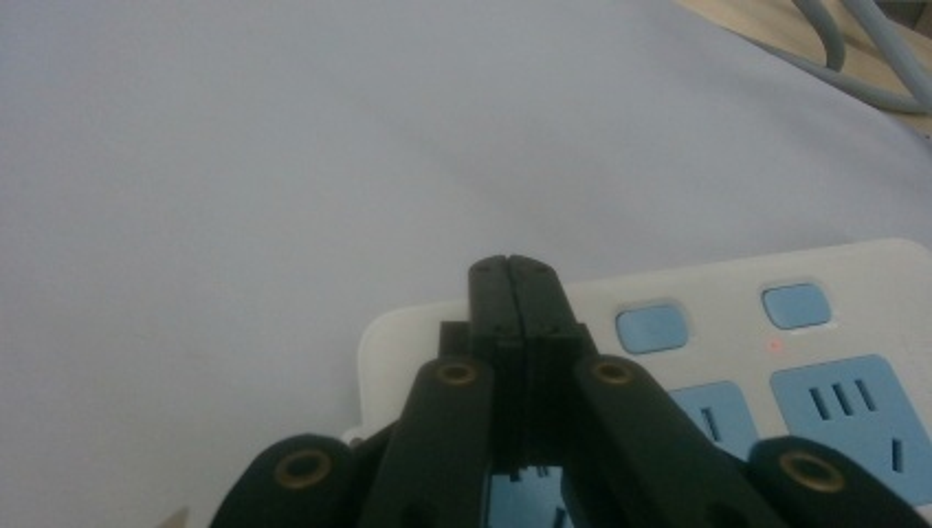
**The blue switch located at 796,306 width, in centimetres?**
In reality, the blue switch located at 796,306 is 1 centimetre wide.

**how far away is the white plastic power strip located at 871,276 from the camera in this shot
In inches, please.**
The camera is separated from the white plastic power strip located at 871,276 by 5 inches.

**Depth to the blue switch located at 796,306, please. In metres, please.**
The estimated depth of the blue switch located at 796,306 from the camera is 0.13 metres.

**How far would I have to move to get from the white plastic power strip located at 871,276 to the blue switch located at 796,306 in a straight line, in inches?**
distance from the white plastic power strip located at 871,276 to the blue switch located at 796,306 is roughly 1 inch

